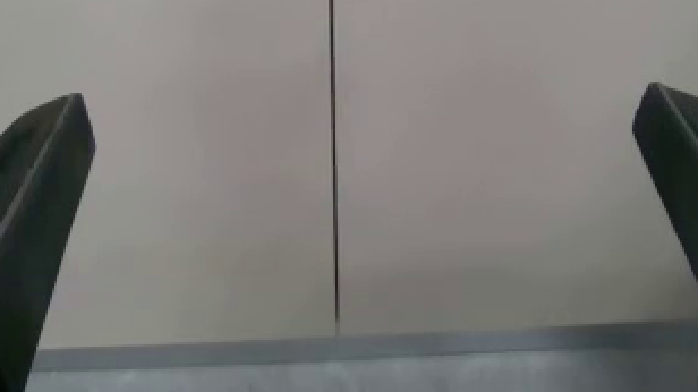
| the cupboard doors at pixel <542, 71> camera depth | 57.3 centimeters. |
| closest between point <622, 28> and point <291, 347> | Point <622, 28>. |
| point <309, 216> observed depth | 65.8 centimeters. |
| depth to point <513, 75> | 57.3 centimeters. |
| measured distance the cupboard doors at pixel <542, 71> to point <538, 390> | 42.0 centimeters. |
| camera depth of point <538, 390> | 84.8 centimeters. |
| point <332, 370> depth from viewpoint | 85.4 centimeters. |
